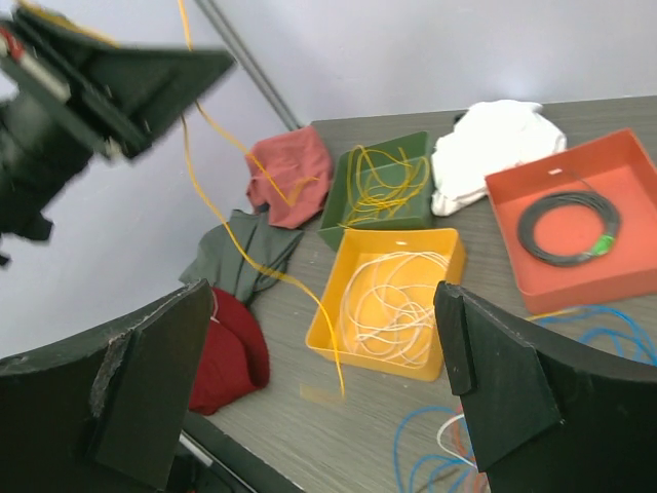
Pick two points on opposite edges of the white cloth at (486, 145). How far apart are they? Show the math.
Physical span ≈ 18.2 cm
Opposite edges: (434, 176), (539, 115)
Span in pixels = √((539 − 434)² + (176 − 115)²) = 121 px
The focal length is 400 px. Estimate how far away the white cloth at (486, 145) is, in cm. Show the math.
Distance = focal length × physical span / span in pixels = 400 × 18.2 / 121 = 60.2 cm
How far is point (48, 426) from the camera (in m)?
0.066
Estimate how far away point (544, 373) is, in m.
0.078
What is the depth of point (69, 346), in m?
0.084
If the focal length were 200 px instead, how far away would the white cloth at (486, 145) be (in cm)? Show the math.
Distance = focal length × physical span / span in pixels = 200 × 18.2 / 121 = 30.1 cm
